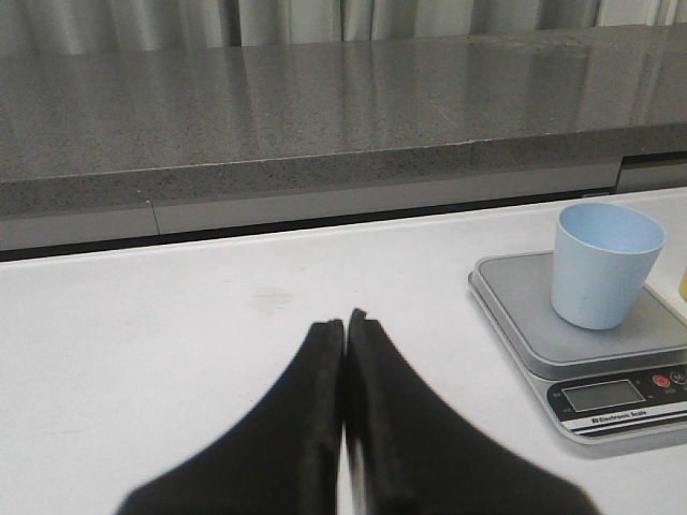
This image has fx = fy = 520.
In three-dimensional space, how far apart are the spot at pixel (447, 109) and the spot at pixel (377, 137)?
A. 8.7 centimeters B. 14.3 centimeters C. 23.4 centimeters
B. 14.3 centimeters

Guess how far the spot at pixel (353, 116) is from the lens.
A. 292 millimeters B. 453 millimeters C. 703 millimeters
C. 703 millimeters

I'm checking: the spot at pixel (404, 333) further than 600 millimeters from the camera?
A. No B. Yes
A. No

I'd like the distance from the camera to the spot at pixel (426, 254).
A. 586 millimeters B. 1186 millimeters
A. 586 millimeters

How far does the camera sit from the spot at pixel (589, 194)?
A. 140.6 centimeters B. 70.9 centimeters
B. 70.9 centimeters

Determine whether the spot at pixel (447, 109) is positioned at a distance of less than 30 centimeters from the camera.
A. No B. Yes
A. No

